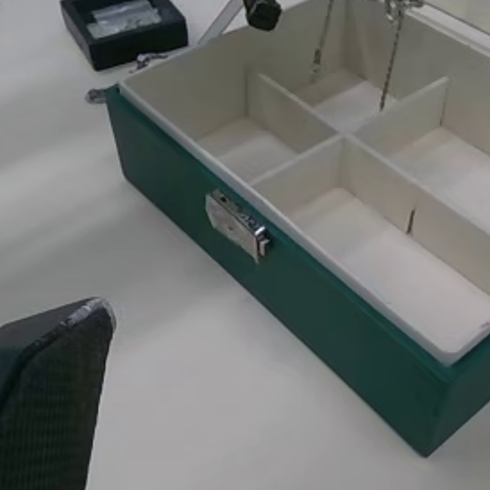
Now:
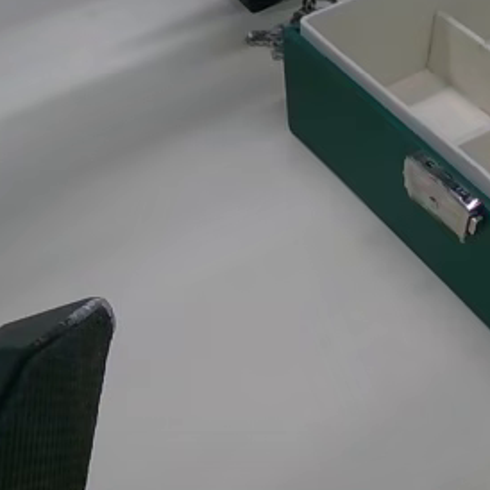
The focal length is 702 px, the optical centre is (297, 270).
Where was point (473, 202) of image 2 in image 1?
[259, 229]
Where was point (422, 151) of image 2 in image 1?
[219, 189]
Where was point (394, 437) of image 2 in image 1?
[210, 434]
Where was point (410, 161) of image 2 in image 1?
[209, 198]
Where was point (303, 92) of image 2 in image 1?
[127, 143]
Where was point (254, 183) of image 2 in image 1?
[90, 226]
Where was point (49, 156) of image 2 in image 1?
out of view
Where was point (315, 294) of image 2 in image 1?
[144, 319]
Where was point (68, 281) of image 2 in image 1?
out of view
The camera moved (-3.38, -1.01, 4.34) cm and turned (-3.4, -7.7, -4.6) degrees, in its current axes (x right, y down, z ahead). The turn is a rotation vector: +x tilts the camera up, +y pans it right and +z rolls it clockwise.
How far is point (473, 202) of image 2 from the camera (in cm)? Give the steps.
In image 1: (259, 229)
Lens distortion: small
With the camera's turn undone = (259, 229) rotated by (3.4, 7.7, 4.6) degrees = (359, 188)
Parallax in x = 359 - 473 = -114 px
Pixels from centre = 359 - 297 = 62 px
Depth = (focal length * move right - pixels from centre * move ahead) / parallax = (702 * (-3.38) - 62 * 4.34) / (-114) = (-2372.76 - 269.08) / (-114) = -2641.84 / (-114) = 23.2 cm
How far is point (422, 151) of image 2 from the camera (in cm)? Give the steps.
In image 1: (219, 189)
Lens distortion: small
With the camera's turn undone = (219, 189) rotated by (3.4, 7.7, 4.6) degrees = (322, 145)
Parallax in x = 322 - 422 = -100 px
Pixels from centre = 322 - 297 = 25 px
Depth = (focal length * move right - pixels from centre * move ahead) / parallax = (702 * (-3.38) - 25 * 4.34) / (-100) = (-2372.76 - 108.5) / (-100) = -2481.26 / (-100) = 24.8 cm
